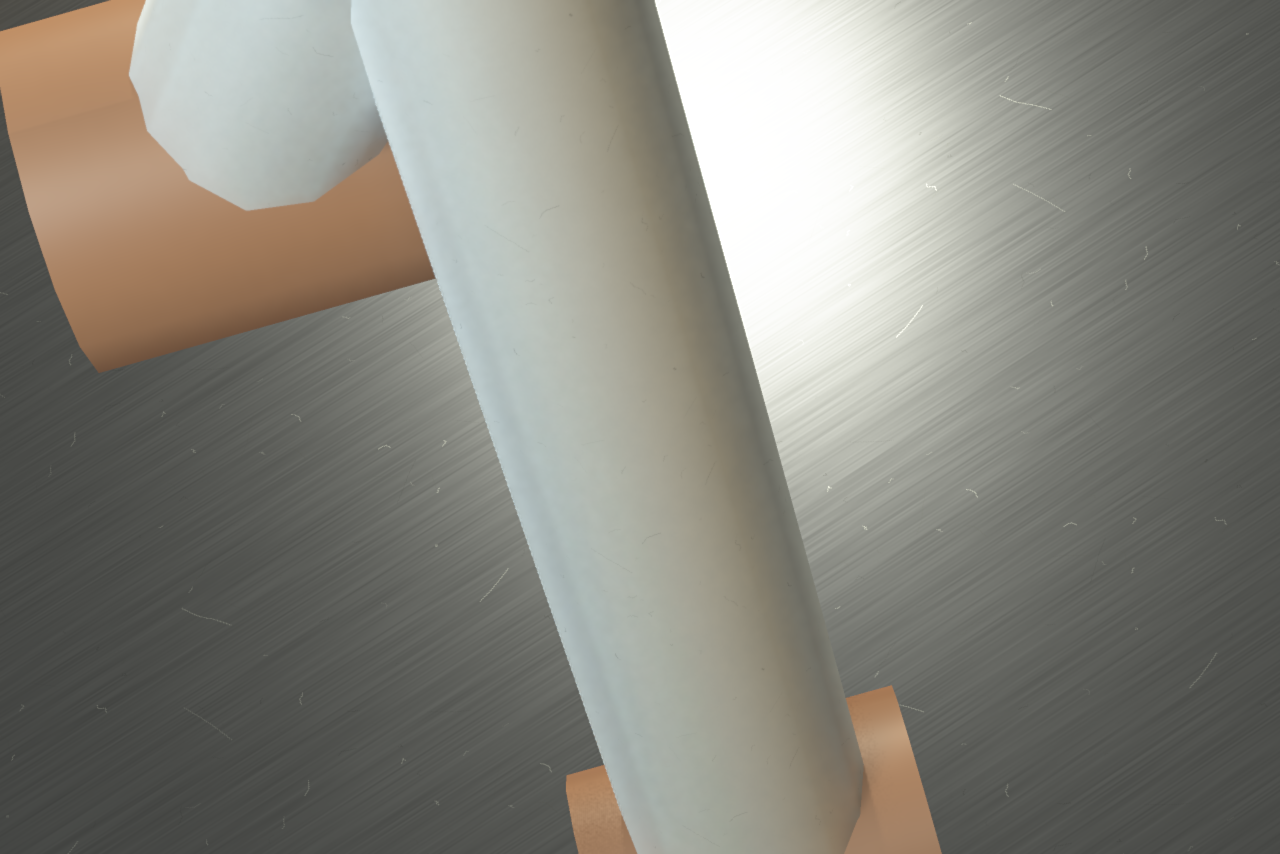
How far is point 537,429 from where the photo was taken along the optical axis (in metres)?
1.135

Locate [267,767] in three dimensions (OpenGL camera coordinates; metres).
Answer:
(-0.143, -0.131, -1.610)

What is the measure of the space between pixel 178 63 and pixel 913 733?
0.570 metres

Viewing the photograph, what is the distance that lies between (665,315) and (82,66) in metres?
0.173

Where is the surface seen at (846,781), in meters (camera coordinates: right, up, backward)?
(0.063, -0.108, -1.277)

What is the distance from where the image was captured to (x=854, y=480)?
5.357ft

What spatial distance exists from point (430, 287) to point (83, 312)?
58.2 cm

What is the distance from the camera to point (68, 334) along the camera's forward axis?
1.732 metres

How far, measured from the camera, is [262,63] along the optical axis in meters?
1.068

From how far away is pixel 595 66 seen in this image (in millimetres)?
1045

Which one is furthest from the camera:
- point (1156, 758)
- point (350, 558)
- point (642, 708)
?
point (350, 558)

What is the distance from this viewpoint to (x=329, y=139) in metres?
1.097

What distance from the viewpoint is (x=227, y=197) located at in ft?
3.683

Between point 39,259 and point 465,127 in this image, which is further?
point 39,259

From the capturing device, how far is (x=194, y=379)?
1710 mm

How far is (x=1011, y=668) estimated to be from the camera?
1579 mm

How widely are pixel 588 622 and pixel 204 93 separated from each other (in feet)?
0.666

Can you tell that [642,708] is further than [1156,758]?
No

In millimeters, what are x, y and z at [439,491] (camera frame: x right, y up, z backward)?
(-79, -26, -1662)

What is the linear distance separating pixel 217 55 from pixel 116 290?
0.088 metres

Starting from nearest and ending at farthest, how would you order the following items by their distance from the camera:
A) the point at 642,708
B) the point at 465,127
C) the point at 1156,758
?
the point at 465,127 → the point at 642,708 → the point at 1156,758

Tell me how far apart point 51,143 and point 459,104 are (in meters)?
0.138
